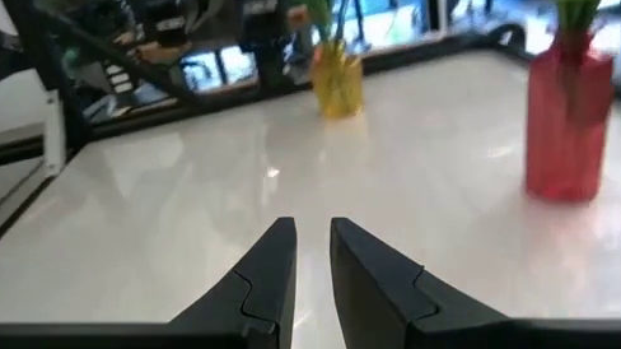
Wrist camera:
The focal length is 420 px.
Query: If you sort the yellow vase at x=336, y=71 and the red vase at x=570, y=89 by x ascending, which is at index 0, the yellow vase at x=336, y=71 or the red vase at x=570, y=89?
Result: The yellow vase
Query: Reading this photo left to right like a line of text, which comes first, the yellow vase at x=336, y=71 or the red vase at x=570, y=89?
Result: The yellow vase
